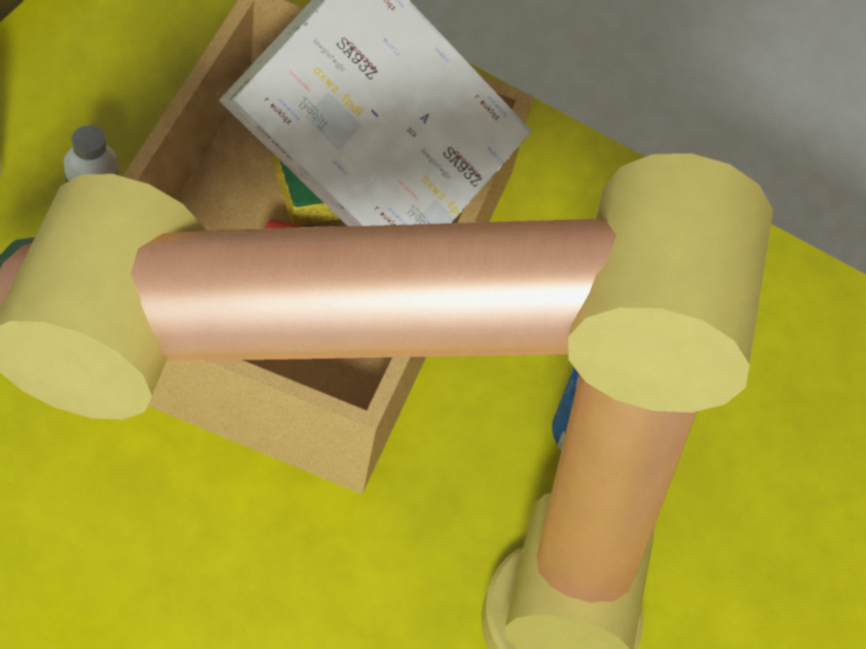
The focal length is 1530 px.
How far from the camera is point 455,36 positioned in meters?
2.611

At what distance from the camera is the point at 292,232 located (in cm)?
89.7

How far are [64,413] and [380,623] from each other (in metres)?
0.337

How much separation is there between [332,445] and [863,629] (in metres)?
0.493

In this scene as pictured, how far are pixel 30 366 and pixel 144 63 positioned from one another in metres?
0.739

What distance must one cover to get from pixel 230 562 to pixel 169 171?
0.378 metres

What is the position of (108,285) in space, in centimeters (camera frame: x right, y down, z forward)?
(-18.6, -2.3, 87.8)

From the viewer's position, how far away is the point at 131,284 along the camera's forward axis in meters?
0.887

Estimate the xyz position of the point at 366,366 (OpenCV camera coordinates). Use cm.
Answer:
(-6.1, 3.9, 141.9)

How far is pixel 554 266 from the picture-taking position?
2.805 feet

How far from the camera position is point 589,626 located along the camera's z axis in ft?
3.816

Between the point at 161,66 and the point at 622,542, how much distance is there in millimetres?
773

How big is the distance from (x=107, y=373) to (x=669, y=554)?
64.0 cm

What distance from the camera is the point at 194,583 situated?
128.8 centimetres

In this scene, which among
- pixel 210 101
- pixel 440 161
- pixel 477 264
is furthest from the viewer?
pixel 210 101

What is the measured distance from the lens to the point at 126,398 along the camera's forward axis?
2.984 feet

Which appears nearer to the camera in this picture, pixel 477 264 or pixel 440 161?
pixel 477 264

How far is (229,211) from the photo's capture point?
58.76 inches

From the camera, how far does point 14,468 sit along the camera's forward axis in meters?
1.323

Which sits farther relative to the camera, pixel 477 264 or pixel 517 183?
pixel 517 183

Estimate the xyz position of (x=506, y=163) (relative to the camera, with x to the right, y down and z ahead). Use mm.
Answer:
(71, -154, 1469)

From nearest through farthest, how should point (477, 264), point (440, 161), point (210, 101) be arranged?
point (477, 264)
point (440, 161)
point (210, 101)
